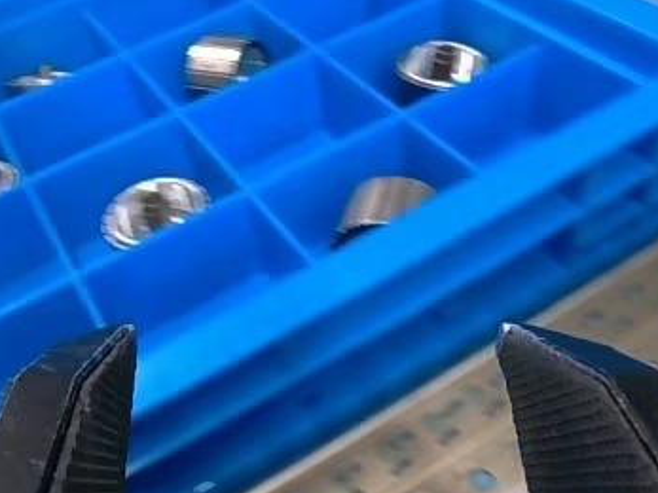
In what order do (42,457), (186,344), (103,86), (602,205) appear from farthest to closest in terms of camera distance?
(103,86)
(602,205)
(186,344)
(42,457)

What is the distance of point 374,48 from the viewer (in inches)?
10.88

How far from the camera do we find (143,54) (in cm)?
28.2

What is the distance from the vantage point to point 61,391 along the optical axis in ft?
0.239

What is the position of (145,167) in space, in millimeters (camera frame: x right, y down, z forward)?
(-62, -27, 247)

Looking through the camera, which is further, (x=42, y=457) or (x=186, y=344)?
(x=186, y=344)

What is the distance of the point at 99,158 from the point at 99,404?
0.175 meters

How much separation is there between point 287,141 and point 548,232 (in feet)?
0.373

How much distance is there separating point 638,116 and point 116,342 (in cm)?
15.3

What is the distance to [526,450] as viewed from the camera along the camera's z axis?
0.333 ft

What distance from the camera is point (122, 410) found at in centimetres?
8.6

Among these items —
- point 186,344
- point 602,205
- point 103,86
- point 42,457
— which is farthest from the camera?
point 103,86

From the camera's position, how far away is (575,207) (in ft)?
0.642

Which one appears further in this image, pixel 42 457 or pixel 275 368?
pixel 275 368

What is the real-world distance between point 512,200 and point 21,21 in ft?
0.732

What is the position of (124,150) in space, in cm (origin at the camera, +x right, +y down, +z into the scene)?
(-6.8, -3.2, 24.2)

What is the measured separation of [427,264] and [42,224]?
11.6 cm

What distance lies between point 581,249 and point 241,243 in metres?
0.095

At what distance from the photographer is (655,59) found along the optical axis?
22.1 centimetres

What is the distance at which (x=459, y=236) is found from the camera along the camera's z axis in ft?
0.567

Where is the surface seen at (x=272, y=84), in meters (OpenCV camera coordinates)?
(-0.020, -0.057, 0.262)

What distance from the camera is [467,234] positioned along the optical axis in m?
0.175

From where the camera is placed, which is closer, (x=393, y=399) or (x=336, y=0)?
(x=393, y=399)
